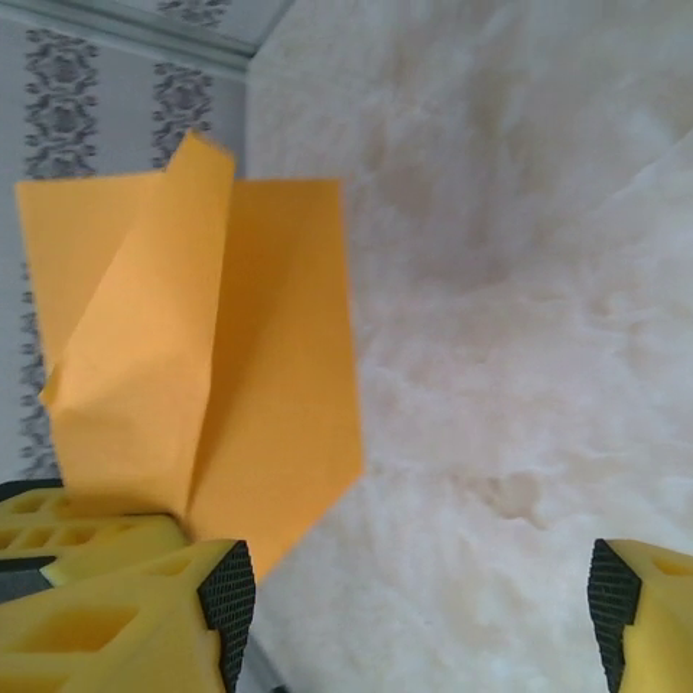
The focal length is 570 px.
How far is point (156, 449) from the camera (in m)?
0.18
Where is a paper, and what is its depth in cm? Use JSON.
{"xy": [198, 396], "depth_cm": 17.3}
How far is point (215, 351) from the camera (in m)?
0.18
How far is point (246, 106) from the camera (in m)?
0.73
